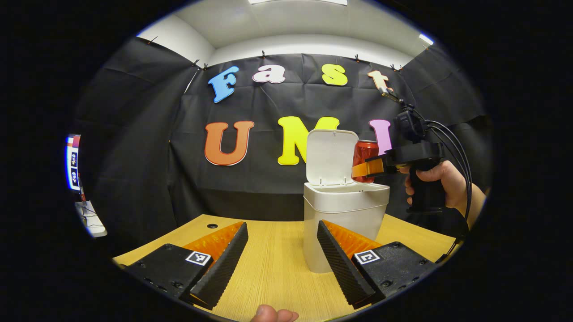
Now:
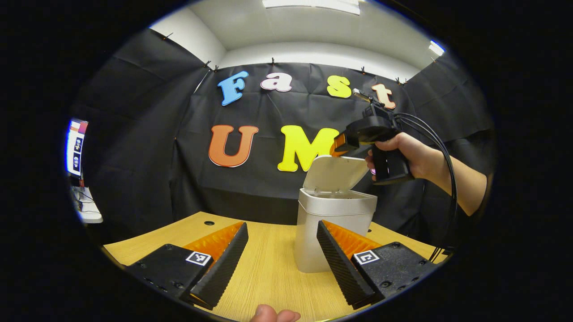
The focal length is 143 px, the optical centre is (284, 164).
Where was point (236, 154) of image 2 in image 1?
[233, 152]
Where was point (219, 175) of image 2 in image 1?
[218, 175]
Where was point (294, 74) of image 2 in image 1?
[286, 65]
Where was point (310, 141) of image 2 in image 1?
[310, 131]
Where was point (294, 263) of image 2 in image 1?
[304, 263]
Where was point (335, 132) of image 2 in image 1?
[336, 121]
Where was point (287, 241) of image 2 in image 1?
[294, 238]
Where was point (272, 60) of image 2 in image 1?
[262, 53]
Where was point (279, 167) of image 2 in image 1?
[279, 161]
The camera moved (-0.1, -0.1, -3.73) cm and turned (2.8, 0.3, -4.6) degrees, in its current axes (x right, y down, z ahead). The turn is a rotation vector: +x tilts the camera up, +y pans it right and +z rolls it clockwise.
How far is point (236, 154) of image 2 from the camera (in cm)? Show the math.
Match in image 1: (233, 152)
Lens distortion: small
Without the rotation = (233, 152) rotated by (-2.8, -0.3, 4.6) degrees = (233, 155)
Shift in x = 233 - 236 = -3 px, too small to triangulate
Depth ≈ 75.2 cm
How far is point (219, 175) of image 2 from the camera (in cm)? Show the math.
Match in image 1: (218, 175)
Lens distortion: small
Without the rotation = (218, 175) rotated by (-2.8, -0.3, 4.6) degrees = (216, 177)
Shift in x = 216 - 219 = -3 px, too small to triangulate
Depth ≈ 71.6 cm
